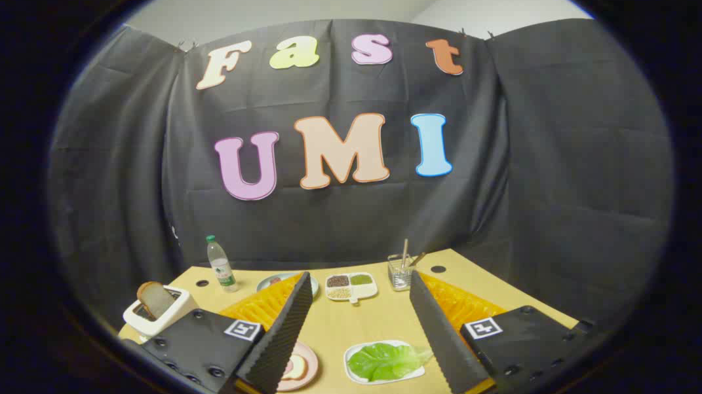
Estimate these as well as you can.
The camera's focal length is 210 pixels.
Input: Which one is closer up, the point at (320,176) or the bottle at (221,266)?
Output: bottle at (221,266)
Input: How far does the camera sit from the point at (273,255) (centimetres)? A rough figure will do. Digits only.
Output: 88
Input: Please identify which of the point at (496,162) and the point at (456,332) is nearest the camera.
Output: point at (456,332)
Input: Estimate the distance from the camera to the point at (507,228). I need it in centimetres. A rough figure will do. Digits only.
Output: 83
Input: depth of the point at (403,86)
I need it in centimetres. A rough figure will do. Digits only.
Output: 81
